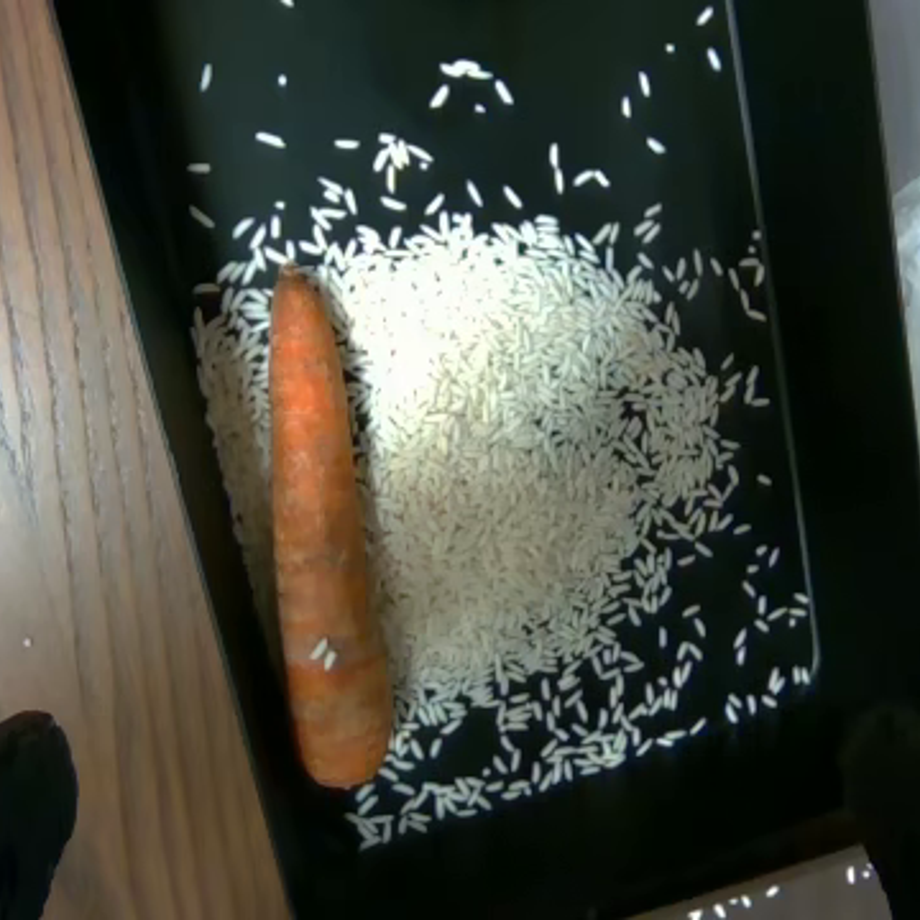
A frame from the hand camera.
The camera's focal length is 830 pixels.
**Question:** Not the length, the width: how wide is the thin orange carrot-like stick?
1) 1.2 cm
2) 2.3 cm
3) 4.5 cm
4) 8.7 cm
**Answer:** 2

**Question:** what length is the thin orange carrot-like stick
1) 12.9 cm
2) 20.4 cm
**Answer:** 1

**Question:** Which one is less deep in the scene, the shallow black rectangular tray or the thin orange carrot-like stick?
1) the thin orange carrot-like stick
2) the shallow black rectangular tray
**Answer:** 1

